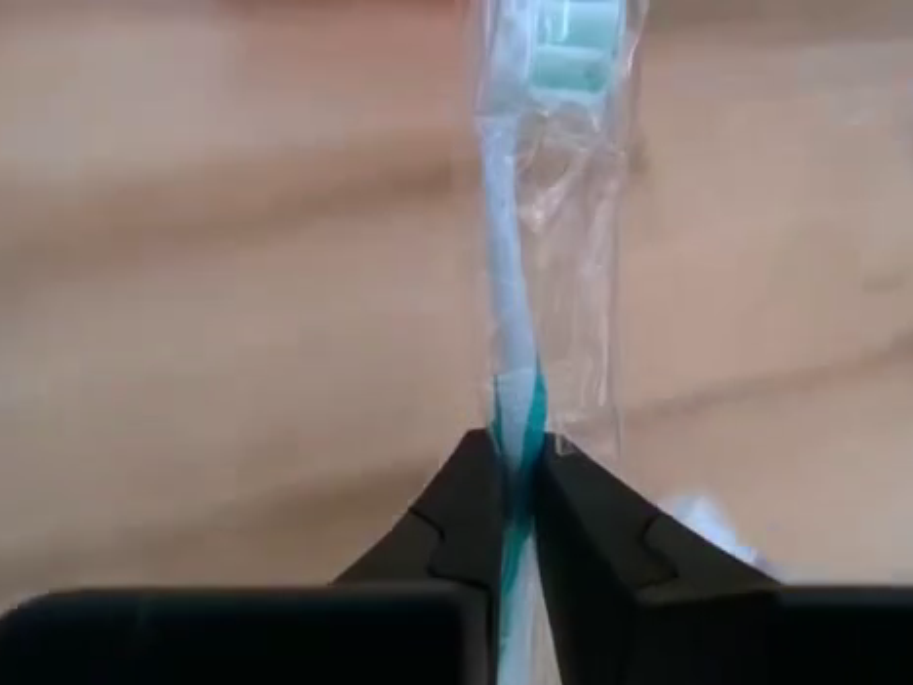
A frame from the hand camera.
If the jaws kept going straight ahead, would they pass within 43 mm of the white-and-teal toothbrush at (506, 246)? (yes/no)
yes
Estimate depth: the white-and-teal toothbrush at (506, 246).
180 mm
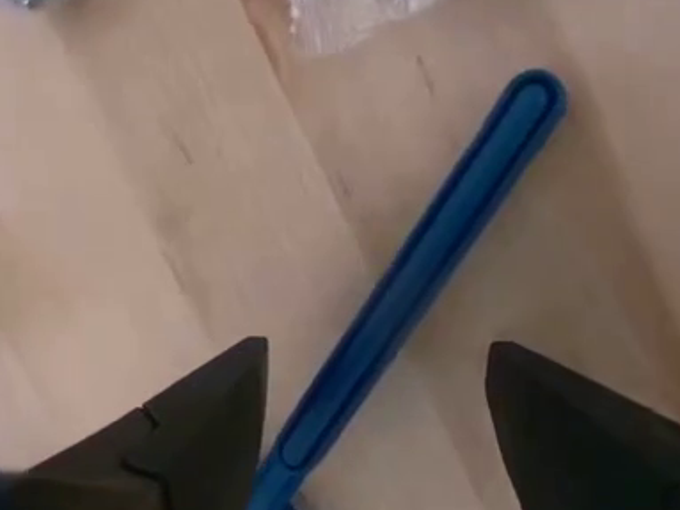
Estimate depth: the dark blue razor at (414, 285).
102 mm
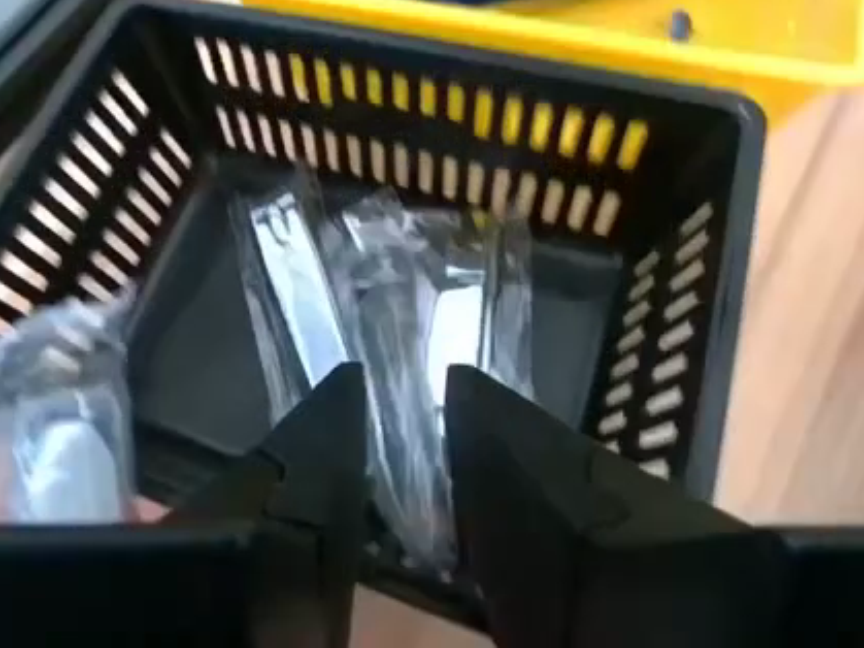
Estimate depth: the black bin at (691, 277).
131 mm
